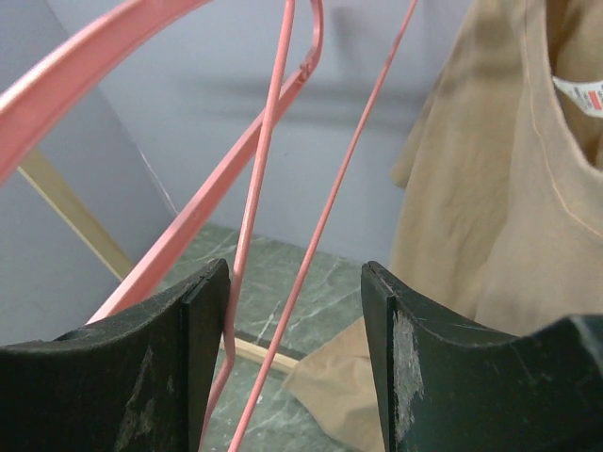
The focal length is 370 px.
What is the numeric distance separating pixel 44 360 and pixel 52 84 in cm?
11.8

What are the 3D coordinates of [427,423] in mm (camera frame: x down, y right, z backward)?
(42, 25, -78)

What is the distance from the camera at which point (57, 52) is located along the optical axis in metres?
0.13

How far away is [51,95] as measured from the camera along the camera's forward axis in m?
0.13

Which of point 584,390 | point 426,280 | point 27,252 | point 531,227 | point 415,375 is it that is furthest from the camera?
point 27,252

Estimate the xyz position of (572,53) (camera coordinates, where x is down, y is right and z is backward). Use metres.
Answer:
(-0.088, 0.136, -0.189)

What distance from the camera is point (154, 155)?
69.3 centimetres

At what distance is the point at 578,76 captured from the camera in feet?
0.59

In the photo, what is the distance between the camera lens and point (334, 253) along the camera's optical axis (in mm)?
680

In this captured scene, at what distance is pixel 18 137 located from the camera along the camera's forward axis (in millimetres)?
118

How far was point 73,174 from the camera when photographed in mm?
588

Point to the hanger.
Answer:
(317, 232)

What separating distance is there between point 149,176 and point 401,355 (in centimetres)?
72.6

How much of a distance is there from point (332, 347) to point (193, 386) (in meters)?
0.43

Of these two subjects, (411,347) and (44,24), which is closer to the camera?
(411,347)

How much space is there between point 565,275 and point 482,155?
0.18 metres

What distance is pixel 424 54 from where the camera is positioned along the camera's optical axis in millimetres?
366

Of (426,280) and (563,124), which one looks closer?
(563,124)
